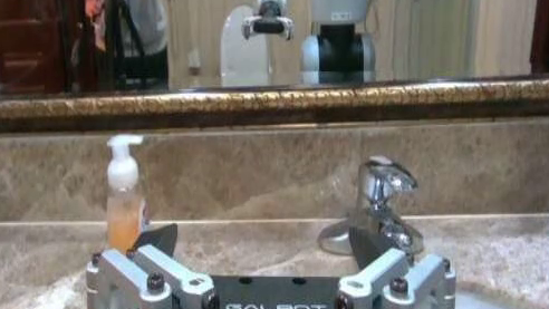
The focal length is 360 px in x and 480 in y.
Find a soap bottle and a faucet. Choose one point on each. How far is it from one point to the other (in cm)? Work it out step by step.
Soap bottle: pixel (127, 222), depth: about 43.6 cm
Faucet: pixel (386, 179), depth: about 40.0 cm
Difference across the image: about 30.3 cm
Depth difference = 43.6 - 40.0 = 3.6 cm
Total distance = sqrt(difference across the image^2 + depth difference^2) = sqrt(30.3^2 + 3.6^2) = 30.5 cm
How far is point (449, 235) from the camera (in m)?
0.48
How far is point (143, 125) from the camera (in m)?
0.52
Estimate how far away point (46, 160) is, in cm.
54.0
